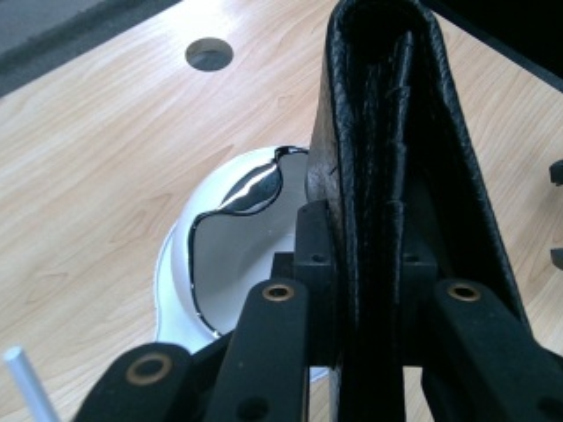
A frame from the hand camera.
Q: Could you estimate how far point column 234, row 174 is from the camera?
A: 0.211 m.
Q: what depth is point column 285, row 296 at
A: About 0.074 m.
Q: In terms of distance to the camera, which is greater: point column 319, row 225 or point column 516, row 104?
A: It would be point column 516, row 104.
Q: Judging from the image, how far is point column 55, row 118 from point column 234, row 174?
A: My estimate is 0.247 m.
